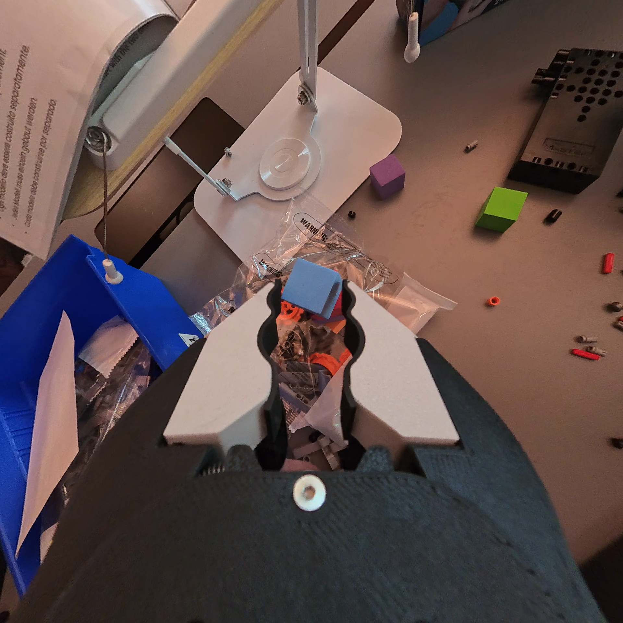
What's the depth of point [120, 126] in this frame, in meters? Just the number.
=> 0.134
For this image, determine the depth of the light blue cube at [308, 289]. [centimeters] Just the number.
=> 14.4
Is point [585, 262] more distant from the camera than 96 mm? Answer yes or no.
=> Yes
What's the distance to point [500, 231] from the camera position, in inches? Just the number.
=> 9.3
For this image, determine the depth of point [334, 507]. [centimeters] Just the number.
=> 4.7
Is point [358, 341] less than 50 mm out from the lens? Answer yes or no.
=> No
